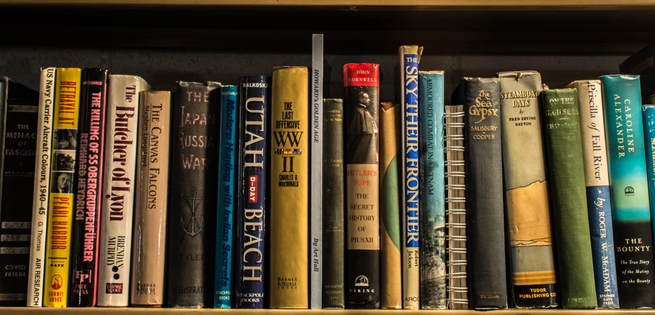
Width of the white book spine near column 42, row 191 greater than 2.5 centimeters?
Nope

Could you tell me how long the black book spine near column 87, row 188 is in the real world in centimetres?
23.7 centimeters

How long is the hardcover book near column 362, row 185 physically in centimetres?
24.4 centimeters

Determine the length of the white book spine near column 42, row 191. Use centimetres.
23.8 centimeters

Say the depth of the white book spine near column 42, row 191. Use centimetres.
83.2 centimeters

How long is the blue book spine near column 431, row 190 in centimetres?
23.7 centimeters

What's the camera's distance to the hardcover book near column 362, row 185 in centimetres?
83.7 centimeters

